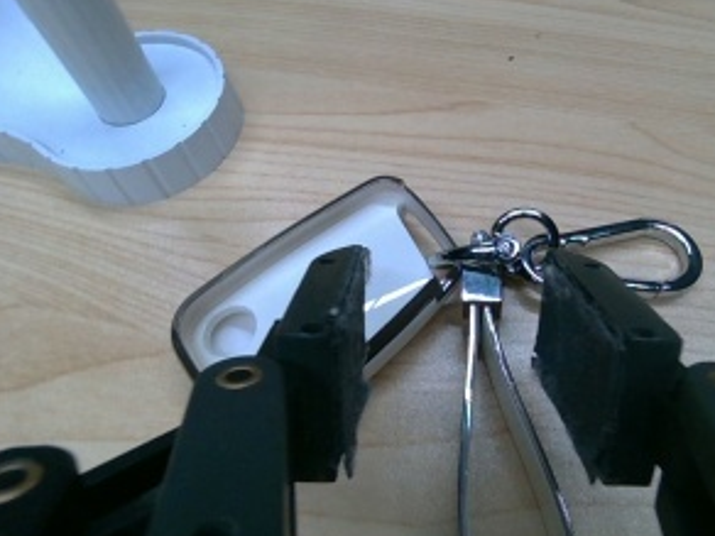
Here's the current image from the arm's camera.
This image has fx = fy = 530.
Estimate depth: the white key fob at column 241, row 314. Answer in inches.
Around 5.0 in
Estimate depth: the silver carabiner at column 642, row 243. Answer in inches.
Around 5.2 in
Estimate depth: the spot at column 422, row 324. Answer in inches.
Around 4.8 in
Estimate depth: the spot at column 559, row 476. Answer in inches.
Around 4.3 in
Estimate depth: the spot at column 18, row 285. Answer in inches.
Around 6.0 in
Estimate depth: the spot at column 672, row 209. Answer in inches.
Around 5.4 in
